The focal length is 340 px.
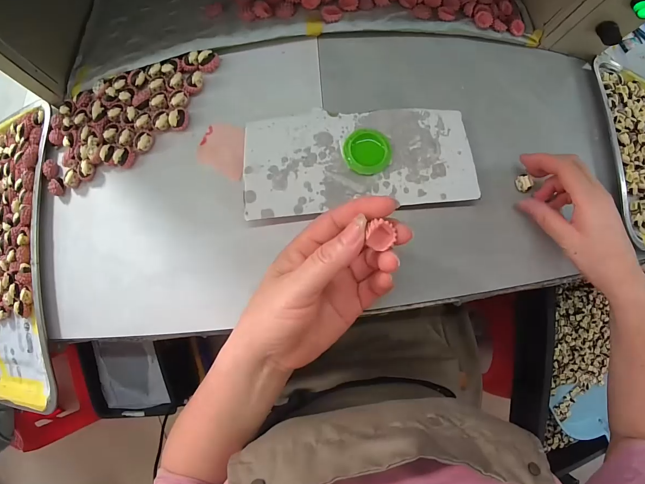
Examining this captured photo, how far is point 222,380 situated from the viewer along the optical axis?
233mm

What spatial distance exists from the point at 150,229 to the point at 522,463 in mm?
352

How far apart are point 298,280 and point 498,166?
214 mm

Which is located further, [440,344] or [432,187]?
[440,344]

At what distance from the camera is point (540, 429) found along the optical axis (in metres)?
0.462

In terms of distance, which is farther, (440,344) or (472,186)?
(440,344)

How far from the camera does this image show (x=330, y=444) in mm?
197

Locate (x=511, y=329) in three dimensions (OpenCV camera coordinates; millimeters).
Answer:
(386, 178, 593)

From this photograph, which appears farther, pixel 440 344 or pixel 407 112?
pixel 440 344

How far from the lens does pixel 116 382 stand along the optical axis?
27.80 inches

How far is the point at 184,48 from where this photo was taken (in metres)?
0.269

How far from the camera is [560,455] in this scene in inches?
21.26

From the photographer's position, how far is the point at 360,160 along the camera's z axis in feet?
0.848

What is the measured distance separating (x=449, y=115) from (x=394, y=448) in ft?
0.878

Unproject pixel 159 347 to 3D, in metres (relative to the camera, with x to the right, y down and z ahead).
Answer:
(-0.368, 0.222, 0.651)

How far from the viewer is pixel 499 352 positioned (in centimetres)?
63.7

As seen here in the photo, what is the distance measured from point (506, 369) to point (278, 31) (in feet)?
2.403

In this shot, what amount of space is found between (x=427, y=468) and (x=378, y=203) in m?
0.181

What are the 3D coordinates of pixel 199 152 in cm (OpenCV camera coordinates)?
(-11.1, -8.0, 27.8)

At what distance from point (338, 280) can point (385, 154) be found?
106 mm

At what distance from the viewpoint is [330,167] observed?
26.3 cm
